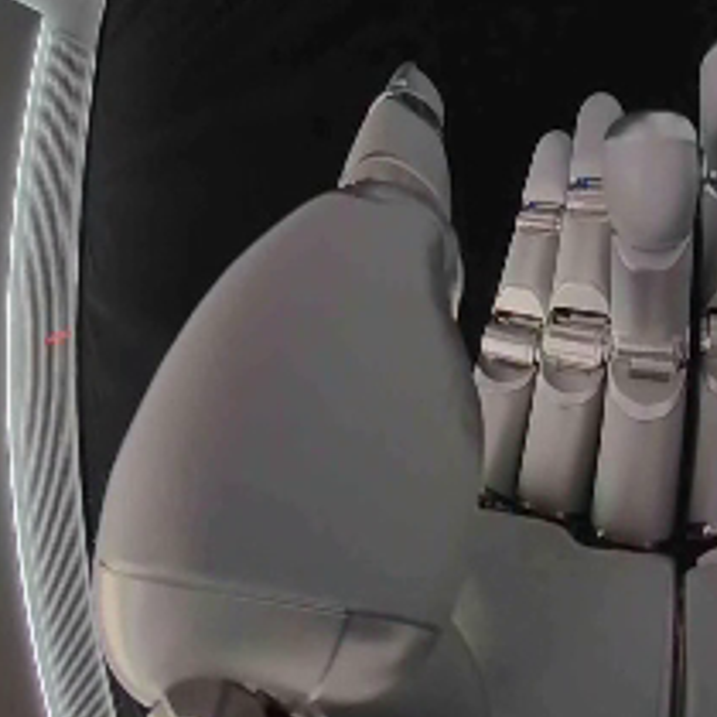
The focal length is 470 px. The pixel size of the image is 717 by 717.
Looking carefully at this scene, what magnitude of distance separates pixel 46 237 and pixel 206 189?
2.551ft

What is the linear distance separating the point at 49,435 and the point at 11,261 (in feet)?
1.320

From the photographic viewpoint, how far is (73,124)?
3.976 ft

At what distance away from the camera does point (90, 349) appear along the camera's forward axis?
3.876 ft

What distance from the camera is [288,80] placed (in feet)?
2.026

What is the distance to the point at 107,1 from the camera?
120.5cm

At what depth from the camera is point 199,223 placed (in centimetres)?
77.8

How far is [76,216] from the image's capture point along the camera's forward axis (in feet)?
4.093

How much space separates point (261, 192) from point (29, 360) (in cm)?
96.3

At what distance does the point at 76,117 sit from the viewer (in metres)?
1.215

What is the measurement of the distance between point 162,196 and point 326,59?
47.6cm

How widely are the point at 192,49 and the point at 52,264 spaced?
74.6cm

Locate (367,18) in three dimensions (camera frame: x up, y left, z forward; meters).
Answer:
(0.342, -0.003, 0.515)

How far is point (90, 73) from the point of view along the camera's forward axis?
1240mm

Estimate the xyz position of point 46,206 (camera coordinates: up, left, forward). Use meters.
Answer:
(0.307, 0.935, 1.172)

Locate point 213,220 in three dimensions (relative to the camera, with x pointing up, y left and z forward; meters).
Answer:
(0.180, 0.249, 0.750)

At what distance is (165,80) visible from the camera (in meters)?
0.877

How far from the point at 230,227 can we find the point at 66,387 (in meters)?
0.876
